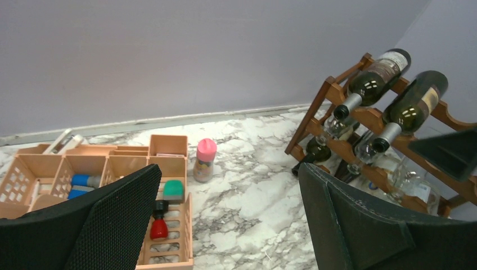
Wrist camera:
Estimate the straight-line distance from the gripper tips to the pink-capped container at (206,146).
37.5 centimeters
